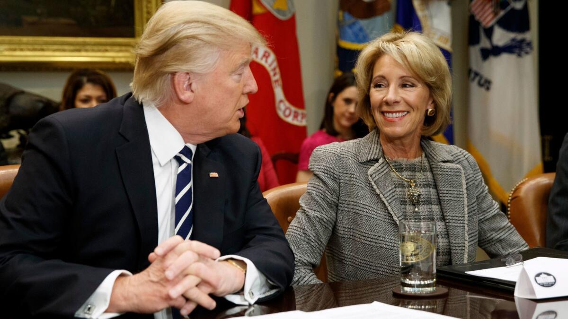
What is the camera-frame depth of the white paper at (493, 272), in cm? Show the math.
Opposite edges: (464, 272), (521, 263)
Real size parallel to the image plane ~ 14.1 cm
Size in the image = sqrt((521 - 464)**2 + (272 - 263)**2) = 58 px
Focal length ~ 630 px
Depth = focal length * real size / size in the image = 630 * 14.1 / 58 = 153.2 cm
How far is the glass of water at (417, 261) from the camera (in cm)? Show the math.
Opposite edges: (417, 220), (417, 292)
Real size parallel to the image plane ~ 16.4 cm
Size in the image = 292 - 220 = 72 px
Depth = focal length * real size / size in the image = 630 * 16.4 / 72 = 143.5 cm
